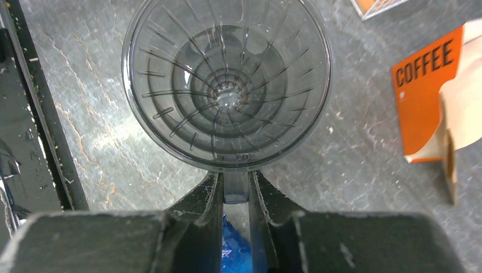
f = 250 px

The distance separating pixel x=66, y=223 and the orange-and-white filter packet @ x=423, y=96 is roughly 0.352 m.
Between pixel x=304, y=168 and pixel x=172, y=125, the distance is 0.251 m.
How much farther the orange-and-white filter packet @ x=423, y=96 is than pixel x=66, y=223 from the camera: 0.251 m.
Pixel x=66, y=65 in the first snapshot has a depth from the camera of 0.349 m.
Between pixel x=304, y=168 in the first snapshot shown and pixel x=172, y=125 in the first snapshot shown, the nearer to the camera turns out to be pixel x=172, y=125 in the first snapshot shown.
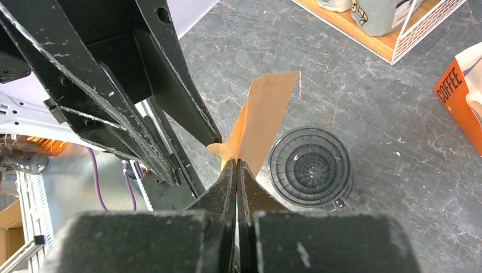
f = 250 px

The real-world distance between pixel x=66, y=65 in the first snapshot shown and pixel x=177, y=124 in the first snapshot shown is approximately 0.321 m.
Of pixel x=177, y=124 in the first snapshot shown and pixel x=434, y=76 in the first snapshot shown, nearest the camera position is pixel x=177, y=124 in the first snapshot shown.
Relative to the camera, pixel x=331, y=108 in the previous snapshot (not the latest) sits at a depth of 0.349 m.
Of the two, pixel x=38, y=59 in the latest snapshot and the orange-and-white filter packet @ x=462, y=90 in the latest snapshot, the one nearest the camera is pixel x=38, y=59 in the latest snapshot.
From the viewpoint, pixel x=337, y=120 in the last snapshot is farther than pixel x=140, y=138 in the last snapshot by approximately 0.362 m.
